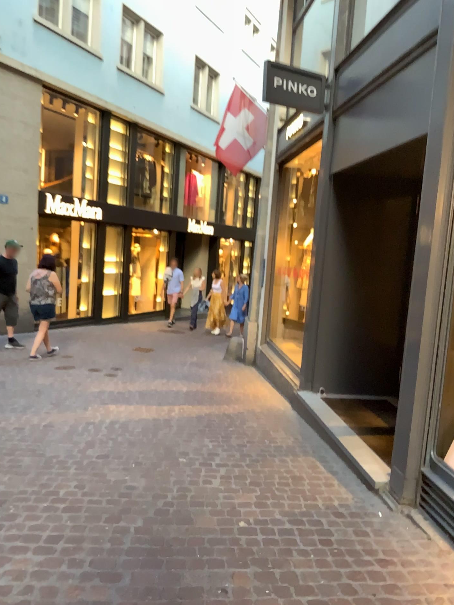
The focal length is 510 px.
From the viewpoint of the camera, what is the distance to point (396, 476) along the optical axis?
10.5ft

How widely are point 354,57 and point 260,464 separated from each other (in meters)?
3.56

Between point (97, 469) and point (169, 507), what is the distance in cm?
75

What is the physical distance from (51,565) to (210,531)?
78 cm

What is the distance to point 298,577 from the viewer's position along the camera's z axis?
2267mm

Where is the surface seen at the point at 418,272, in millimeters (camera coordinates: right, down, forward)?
(1111, -172, 2981)

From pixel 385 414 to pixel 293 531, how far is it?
86.6 inches

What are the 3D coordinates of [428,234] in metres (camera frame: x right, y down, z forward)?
(1.14, -0.39, 2.92)

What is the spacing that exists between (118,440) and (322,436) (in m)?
1.70

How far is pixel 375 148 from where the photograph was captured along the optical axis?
13.1 ft

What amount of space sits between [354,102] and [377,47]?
589mm

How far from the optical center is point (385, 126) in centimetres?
379

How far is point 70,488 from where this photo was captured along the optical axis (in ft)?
10.2

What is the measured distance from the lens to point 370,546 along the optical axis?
2.57 m

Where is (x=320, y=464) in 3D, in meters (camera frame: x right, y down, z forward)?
(0.68, 1.18, 3.74)

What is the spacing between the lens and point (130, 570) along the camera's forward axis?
2.28 meters

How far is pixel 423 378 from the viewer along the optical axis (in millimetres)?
3012

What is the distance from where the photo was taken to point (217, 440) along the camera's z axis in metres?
4.17
